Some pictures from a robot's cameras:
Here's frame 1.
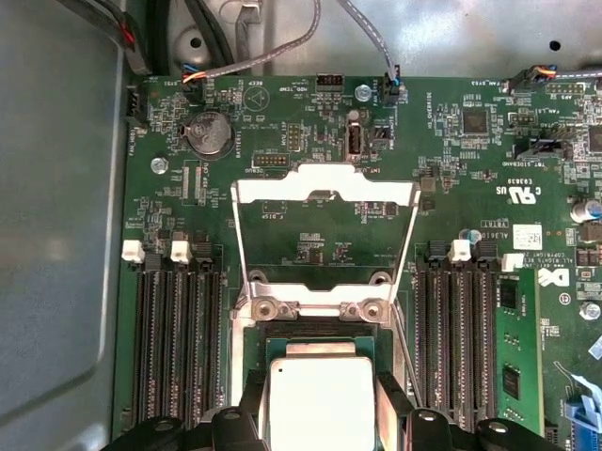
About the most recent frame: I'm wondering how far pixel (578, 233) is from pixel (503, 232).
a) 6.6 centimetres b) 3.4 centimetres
b) 3.4 centimetres
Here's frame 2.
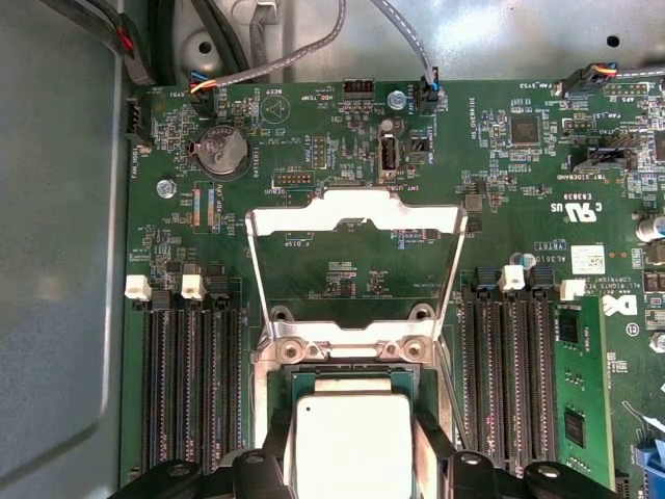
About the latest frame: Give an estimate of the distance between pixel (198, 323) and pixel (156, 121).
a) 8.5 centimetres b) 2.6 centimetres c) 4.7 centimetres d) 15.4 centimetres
a) 8.5 centimetres
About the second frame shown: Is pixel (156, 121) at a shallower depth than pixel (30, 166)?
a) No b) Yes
a) No
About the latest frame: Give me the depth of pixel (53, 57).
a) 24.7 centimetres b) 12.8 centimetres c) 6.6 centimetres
b) 12.8 centimetres
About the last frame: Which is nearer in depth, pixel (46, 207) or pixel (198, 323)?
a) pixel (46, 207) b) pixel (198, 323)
a) pixel (46, 207)
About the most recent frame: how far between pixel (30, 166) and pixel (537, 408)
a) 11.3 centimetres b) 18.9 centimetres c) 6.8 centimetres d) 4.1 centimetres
b) 18.9 centimetres
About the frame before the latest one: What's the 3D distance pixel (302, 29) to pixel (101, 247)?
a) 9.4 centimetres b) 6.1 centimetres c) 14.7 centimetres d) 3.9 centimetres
c) 14.7 centimetres
